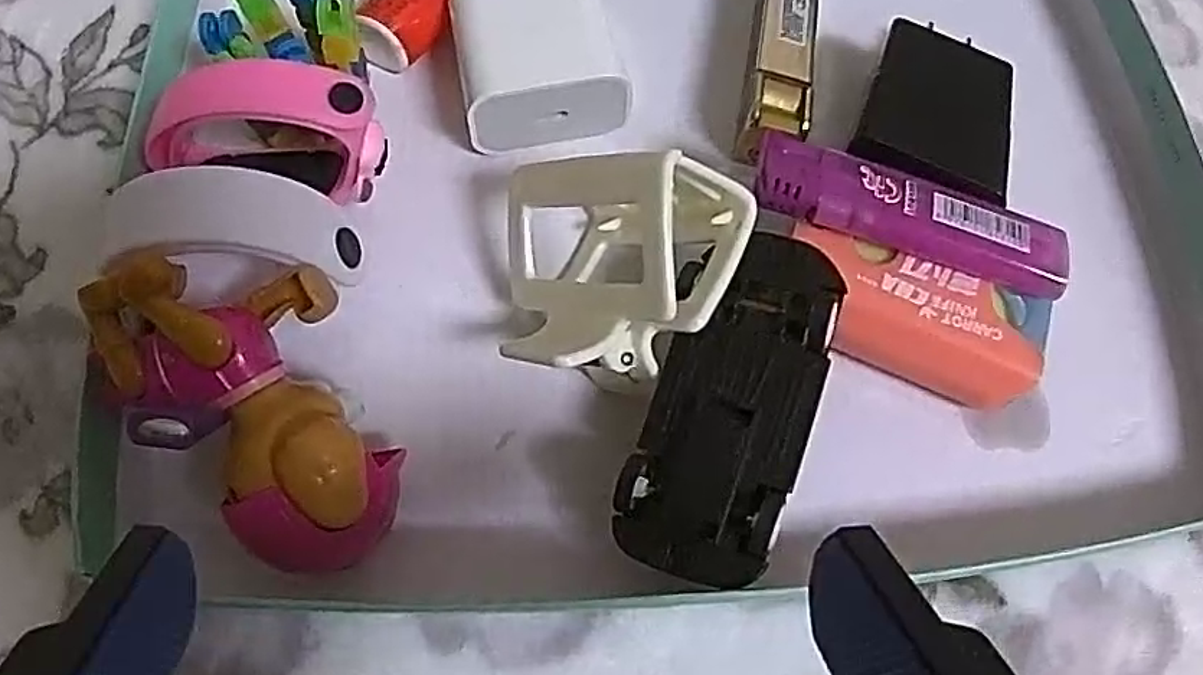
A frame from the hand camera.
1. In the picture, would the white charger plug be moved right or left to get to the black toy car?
right
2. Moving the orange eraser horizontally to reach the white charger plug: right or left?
left
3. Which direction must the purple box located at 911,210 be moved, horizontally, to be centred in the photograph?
left
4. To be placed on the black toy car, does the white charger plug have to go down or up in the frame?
down
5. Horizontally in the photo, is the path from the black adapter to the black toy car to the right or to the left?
left
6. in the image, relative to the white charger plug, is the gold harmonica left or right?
right
